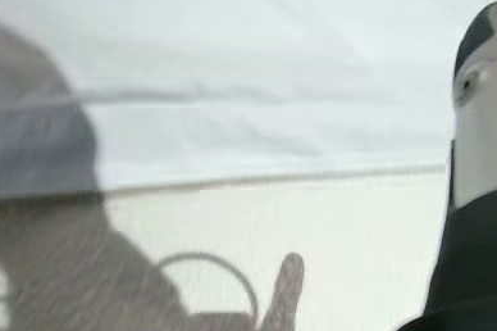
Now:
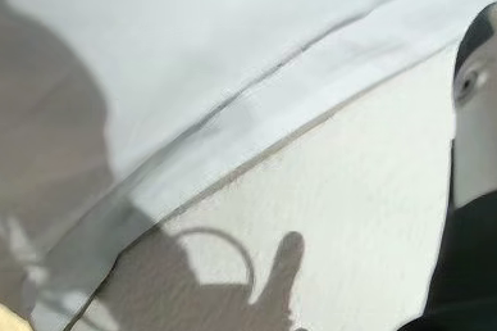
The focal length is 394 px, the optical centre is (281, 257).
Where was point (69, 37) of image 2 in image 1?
out of view
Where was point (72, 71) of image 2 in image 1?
out of view
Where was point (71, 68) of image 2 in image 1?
out of view
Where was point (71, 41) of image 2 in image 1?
out of view
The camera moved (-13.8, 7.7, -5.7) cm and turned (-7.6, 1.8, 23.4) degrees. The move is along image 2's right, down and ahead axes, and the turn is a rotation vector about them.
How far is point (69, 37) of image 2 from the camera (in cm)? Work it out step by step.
Same point in image 1: out of view, so can't triangulate
Estimated depth ≈ 26.5 cm
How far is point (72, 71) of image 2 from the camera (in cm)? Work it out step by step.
Same point in image 1: out of view, so can't triangulate
Estimated depth ≈ 26.5 cm
